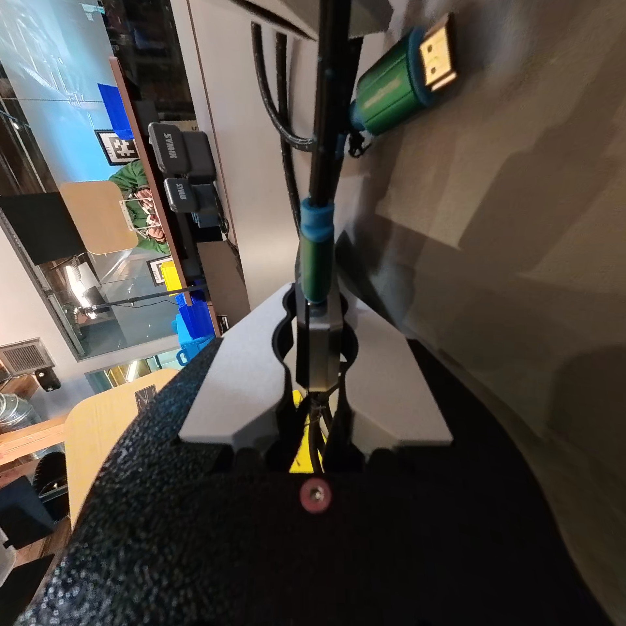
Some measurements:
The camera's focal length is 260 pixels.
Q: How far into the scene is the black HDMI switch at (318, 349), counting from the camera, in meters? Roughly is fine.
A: Maybe 0.10 m.
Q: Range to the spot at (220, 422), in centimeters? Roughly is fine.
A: Close to 7 cm.
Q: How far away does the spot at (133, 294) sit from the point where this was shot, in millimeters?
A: About 3518 mm.
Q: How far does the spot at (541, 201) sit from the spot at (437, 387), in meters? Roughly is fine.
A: About 0.06 m.
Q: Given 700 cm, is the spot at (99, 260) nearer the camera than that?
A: yes
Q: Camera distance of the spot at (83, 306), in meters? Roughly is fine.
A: Depth: 1.38 m.
